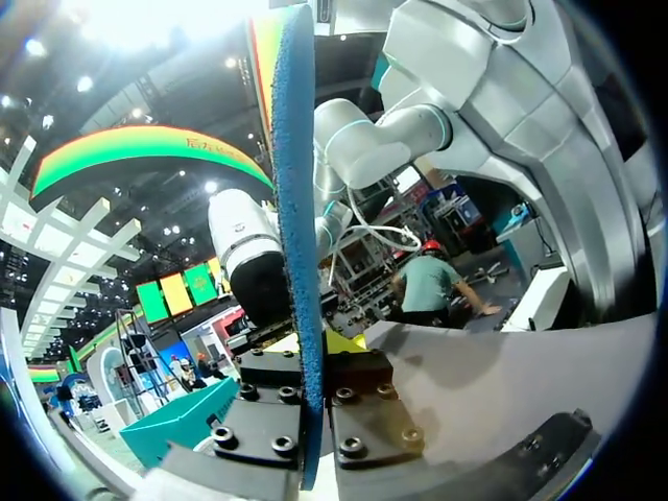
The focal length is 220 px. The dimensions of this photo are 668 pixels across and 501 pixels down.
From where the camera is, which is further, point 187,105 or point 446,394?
point 187,105

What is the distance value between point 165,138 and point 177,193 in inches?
86.86

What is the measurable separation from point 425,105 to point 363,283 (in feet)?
7.25

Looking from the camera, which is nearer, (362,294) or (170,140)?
(362,294)

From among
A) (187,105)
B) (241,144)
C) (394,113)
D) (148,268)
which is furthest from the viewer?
(148,268)

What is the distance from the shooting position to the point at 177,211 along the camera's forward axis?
5254 millimetres

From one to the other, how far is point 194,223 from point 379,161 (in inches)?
280.38

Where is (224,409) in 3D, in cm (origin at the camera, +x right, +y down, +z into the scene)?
(-28.0, 44.4, 44.5)

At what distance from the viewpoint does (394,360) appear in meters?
0.48

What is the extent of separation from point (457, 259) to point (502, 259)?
1986mm

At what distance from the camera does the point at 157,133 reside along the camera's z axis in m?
2.69

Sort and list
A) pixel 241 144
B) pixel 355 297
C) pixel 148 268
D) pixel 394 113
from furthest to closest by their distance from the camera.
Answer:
1. pixel 148 268
2. pixel 241 144
3. pixel 355 297
4. pixel 394 113

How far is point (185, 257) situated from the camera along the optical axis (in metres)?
6.68

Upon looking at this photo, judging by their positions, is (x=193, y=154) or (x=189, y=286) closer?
(x=193, y=154)

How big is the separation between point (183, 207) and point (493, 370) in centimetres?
676.4

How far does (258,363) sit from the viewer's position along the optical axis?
0.07 metres

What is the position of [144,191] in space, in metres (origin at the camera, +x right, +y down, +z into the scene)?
(-4.466, -1.428, 3.936)

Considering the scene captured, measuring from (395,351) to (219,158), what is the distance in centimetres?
499.7

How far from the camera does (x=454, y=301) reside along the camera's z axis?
2387 millimetres

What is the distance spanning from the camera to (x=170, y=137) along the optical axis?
2964 millimetres

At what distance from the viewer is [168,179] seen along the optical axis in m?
4.18

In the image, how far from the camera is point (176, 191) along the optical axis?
4.67m

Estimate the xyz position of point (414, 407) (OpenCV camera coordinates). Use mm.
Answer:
(138, 246, 258)
